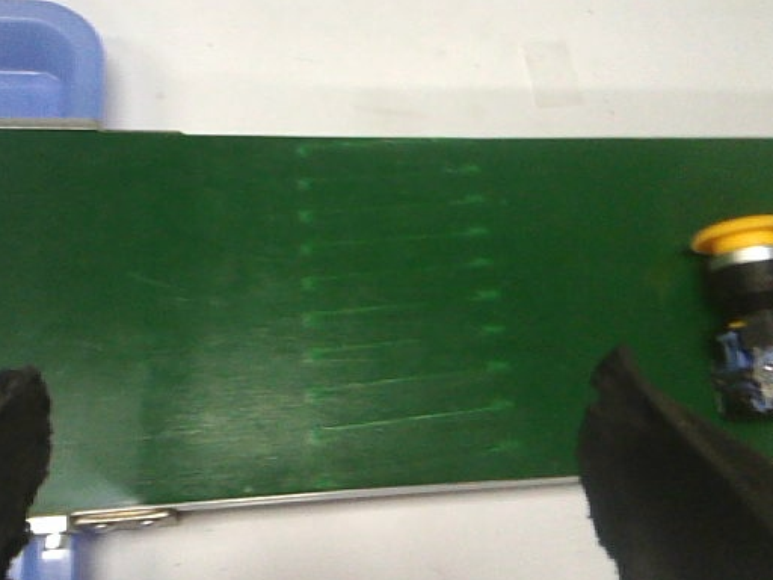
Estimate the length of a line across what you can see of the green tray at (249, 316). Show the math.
Actual span ≈ 14.4 cm
Edge pixels: (326, 489), (330, 139)
Span in the image = √((330 - 326)² + (489 - 139)²) = 350 px
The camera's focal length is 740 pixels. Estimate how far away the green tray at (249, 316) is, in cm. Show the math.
Depth = focal length · actual span / span in the image = 740 · 14.4 / 350 = 30.4 cm
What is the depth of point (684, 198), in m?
0.333
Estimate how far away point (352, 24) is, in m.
0.429
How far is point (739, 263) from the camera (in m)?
0.300
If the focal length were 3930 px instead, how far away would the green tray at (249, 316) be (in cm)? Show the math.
Depth = focal length · actual span / span in the image = 3930 · 14.4 / 350 = 161.7 cm
